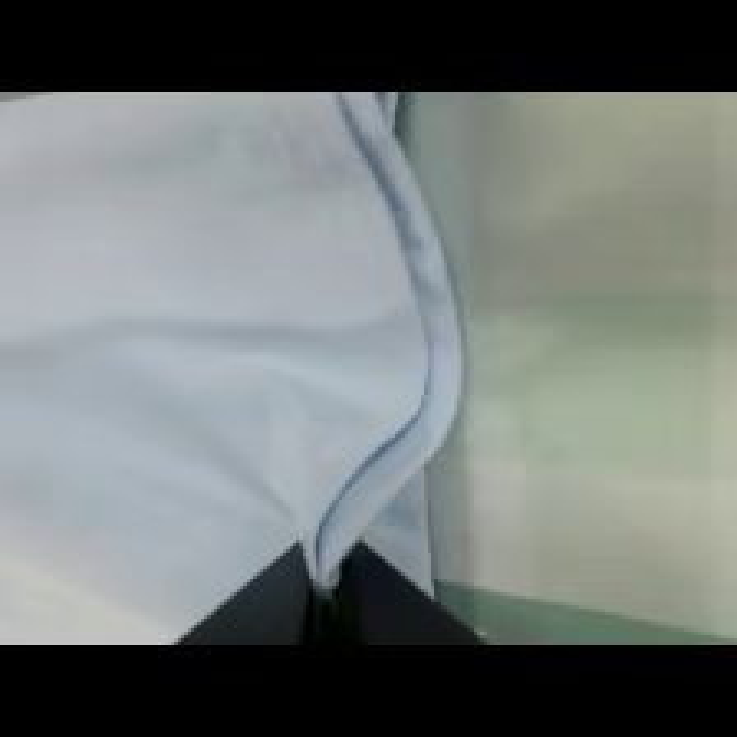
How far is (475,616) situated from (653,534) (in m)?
0.062

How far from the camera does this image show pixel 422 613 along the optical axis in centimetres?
14.3

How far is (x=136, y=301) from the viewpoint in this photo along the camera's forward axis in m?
0.226

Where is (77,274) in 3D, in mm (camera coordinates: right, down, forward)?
(-75, -42, 233)

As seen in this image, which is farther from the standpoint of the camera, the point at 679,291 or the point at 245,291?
the point at 245,291

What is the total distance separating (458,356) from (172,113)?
98mm

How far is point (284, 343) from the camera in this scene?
0.209 meters

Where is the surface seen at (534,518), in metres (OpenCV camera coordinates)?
(0.055, 0.028, 0.193)

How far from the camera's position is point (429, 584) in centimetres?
21.7

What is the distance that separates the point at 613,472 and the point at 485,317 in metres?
0.047

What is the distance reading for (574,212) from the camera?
0.156 m

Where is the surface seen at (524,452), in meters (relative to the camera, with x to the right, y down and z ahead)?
(0.051, 0.011, 0.187)

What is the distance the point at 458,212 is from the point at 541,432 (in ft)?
0.185

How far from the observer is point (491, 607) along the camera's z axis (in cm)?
21.4

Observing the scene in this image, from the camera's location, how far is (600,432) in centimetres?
17.4

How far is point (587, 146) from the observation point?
15.0 cm

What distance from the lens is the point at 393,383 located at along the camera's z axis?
198 mm

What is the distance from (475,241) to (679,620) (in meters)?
0.104

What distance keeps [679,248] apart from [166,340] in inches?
5.53
